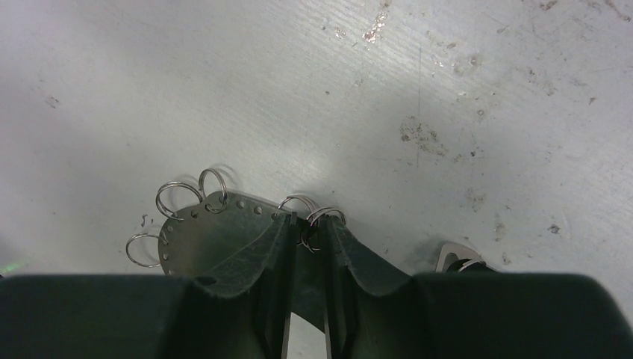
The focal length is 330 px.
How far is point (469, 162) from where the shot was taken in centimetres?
13.4

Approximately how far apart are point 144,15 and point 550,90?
0.180 meters

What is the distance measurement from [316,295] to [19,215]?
19.8 cm

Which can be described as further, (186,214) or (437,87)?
(186,214)

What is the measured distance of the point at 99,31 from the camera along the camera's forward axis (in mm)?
161

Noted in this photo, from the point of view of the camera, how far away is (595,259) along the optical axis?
0.131 metres

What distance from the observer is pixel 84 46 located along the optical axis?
16.5cm

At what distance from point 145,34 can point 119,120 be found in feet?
0.153

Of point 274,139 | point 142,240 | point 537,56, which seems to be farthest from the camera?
point 142,240

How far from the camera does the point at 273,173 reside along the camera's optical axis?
0.513ft

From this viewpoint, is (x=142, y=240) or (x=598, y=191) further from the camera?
(x=142, y=240)

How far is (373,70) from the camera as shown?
5.32 inches

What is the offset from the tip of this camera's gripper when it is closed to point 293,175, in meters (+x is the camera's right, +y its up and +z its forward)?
(-0.007, 0.020, 0.005)

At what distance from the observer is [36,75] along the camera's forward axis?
177 millimetres

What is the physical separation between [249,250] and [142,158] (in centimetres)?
11.0

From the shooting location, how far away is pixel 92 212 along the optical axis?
189 millimetres

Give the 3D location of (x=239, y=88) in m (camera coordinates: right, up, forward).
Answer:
(-0.035, 0.042, 0.151)

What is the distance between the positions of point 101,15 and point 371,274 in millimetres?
178

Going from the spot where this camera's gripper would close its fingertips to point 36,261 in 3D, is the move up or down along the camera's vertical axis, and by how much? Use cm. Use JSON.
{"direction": "down", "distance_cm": 3.6}

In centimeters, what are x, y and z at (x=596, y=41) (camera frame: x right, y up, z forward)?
(10.1, 4.9, 11.5)

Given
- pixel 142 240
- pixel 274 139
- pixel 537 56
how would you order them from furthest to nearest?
pixel 142 240
pixel 274 139
pixel 537 56

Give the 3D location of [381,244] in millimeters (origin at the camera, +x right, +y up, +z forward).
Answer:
(32, -31, 152)

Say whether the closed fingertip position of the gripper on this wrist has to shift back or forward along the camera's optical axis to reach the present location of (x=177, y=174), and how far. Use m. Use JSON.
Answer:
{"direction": "forward", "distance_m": 0.020}

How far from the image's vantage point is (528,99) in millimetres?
124

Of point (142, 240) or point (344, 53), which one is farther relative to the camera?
point (142, 240)

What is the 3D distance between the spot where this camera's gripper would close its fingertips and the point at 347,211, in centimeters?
1.9

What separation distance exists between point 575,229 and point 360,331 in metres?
0.121
